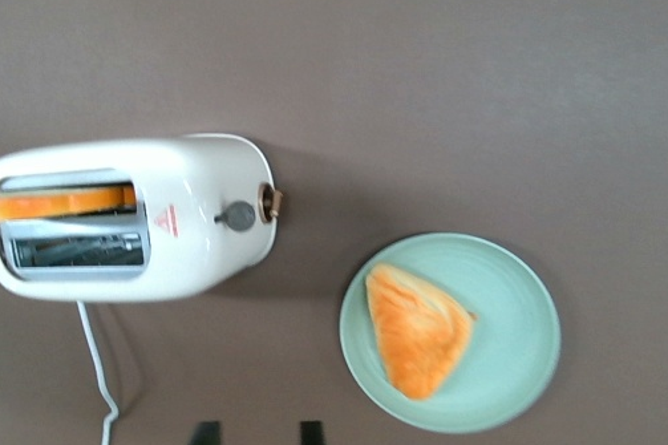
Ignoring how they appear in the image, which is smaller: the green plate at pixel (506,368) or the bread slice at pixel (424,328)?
bread slice
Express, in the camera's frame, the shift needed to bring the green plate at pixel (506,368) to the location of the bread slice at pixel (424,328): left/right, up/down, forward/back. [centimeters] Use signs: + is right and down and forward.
[-8.7, -4.2, -2.9]
